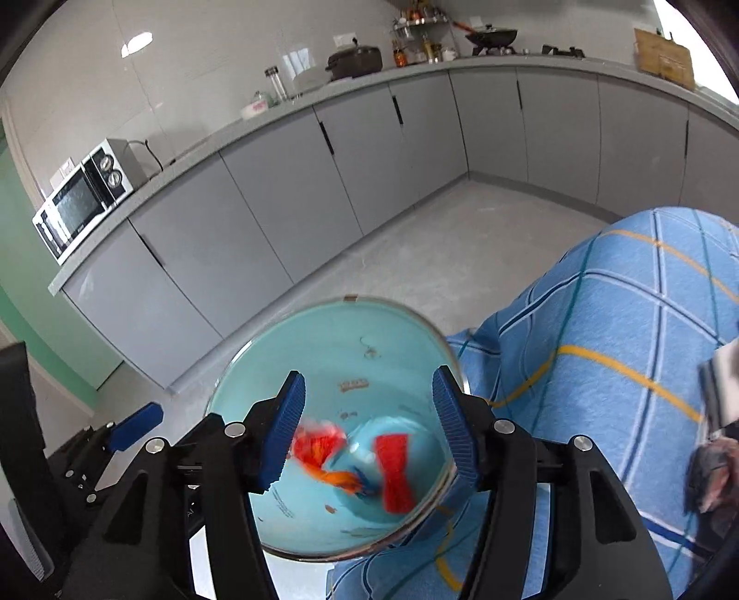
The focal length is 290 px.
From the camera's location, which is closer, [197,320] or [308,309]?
[308,309]

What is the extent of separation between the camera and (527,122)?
1013mm

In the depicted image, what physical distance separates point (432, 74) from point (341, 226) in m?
0.956

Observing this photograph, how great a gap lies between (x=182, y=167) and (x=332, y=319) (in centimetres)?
85.0

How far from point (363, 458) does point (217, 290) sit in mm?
926

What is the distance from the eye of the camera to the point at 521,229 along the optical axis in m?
1.172

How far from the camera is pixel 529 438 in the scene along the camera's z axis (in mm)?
66

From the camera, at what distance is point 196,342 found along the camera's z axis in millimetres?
1042

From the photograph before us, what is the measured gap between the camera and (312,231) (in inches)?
45.62

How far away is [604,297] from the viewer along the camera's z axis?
0.154 meters

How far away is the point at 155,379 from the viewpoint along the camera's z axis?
97.1 cm

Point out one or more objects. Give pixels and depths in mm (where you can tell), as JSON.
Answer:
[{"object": "blue bin", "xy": [295, 351], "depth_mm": 289}, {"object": "sky-blue cloth", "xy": [623, 323]}]

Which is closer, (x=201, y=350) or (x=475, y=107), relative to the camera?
(x=201, y=350)

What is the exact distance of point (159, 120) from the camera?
912 mm

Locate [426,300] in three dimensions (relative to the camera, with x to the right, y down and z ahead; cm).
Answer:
(22.8, -0.9, 105.8)

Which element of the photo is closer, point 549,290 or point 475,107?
point 549,290

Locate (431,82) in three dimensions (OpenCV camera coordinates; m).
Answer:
(0.332, -1.121, 1.100)

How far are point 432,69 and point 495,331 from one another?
140.9cm
